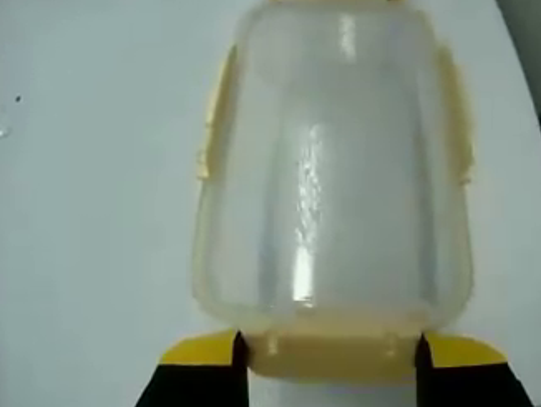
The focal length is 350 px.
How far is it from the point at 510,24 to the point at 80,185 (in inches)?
18.88

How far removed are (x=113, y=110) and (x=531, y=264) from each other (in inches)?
15.18

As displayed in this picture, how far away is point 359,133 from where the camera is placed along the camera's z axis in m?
0.205

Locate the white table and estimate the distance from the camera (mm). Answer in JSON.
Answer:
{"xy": [73, 185], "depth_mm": 300}

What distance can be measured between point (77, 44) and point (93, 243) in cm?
28.5

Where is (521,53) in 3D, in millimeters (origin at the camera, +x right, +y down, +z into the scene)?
(257, -153, 273)

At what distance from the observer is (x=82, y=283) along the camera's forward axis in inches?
10.41

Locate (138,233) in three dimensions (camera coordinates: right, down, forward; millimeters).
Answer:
(-106, 25, 267)

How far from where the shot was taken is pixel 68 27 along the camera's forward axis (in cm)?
41.2

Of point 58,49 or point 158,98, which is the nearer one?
point 158,98

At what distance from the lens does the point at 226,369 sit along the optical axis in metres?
0.089

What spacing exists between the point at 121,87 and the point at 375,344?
33.4 centimetres

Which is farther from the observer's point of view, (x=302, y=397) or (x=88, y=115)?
(x=88, y=115)

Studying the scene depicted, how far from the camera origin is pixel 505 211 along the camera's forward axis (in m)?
0.210

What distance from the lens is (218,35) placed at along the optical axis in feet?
1.064

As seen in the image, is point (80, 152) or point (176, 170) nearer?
point (176, 170)

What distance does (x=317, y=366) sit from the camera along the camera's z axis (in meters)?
0.117

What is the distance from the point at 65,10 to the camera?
43.7 centimetres

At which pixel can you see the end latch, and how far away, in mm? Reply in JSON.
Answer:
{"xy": [329, 359], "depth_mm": 116}

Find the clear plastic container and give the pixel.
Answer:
(329, 185)
